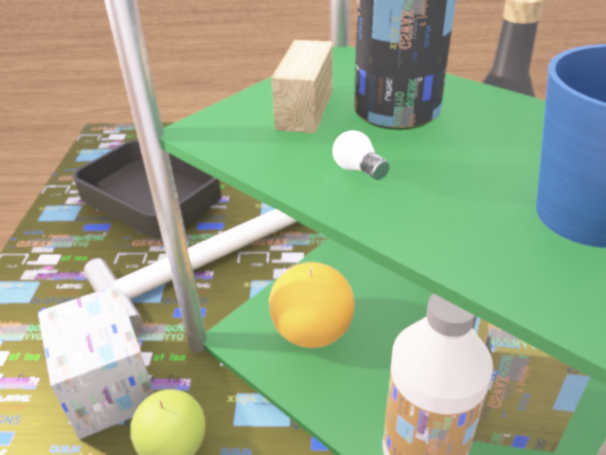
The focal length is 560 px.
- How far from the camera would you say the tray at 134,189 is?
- 80.0 centimeters
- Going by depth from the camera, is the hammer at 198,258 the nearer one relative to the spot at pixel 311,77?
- no
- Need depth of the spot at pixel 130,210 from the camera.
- 71.3 centimeters
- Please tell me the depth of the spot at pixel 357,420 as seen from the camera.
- 49.6 centimeters
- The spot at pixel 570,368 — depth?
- 40.2 centimeters
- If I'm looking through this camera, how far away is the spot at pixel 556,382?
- 41.4 centimeters
